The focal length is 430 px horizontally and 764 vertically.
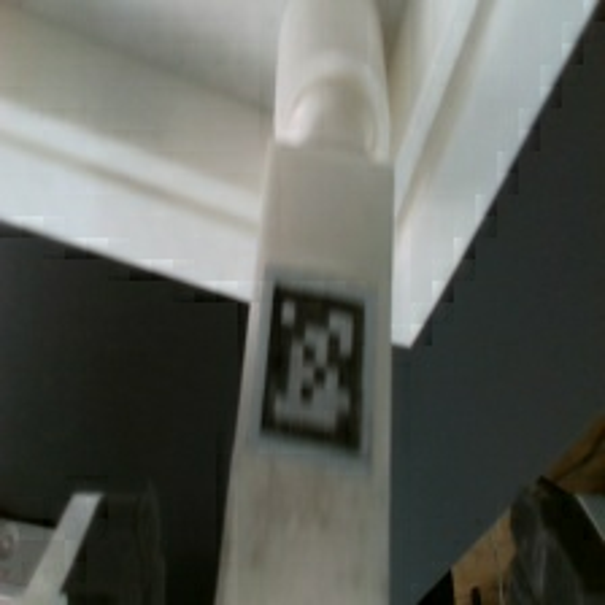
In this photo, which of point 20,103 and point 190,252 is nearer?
point 20,103

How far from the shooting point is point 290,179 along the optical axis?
101 millimetres

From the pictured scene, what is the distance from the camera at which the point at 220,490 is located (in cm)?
29.9

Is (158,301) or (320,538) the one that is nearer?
(320,538)

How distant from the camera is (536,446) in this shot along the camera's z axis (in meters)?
0.266

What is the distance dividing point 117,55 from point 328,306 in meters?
0.090

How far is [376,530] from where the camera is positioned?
0.269ft

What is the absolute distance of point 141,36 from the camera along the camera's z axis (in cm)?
14.1

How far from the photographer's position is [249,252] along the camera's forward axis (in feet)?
0.488

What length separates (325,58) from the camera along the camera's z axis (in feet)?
0.371

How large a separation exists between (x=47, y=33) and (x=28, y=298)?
0.345 feet

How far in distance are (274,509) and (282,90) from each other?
2.73 inches

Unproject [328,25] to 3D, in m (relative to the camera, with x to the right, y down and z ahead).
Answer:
(0.006, -0.041, 0.115)

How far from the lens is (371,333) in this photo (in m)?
0.092

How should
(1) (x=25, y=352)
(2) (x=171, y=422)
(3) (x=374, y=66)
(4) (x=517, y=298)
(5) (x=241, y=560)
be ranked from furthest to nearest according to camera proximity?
1. (2) (x=171, y=422)
2. (1) (x=25, y=352)
3. (4) (x=517, y=298)
4. (3) (x=374, y=66)
5. (5) (x=241, y=560)

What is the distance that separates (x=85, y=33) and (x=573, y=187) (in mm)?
184

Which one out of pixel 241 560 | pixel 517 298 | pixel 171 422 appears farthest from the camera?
pixel 171 422

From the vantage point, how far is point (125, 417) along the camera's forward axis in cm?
25.7

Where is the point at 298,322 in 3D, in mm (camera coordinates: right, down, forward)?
(-2, 3, 92)

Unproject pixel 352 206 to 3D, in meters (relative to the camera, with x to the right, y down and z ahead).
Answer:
(0.011, -0.012, 0.100)

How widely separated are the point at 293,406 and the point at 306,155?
0.035 m

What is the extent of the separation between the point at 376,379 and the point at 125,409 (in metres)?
0.206

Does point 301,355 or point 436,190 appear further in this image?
point 436,190
